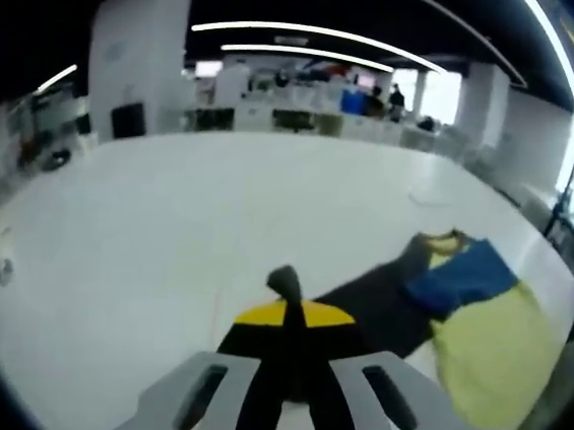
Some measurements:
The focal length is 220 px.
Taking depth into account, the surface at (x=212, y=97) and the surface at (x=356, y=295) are 246.5 cm apart.
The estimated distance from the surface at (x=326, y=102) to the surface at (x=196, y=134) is 181.4 cm.
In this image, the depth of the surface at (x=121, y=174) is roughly 50.2 cm.
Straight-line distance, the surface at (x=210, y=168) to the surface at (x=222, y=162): 5.5 cm.
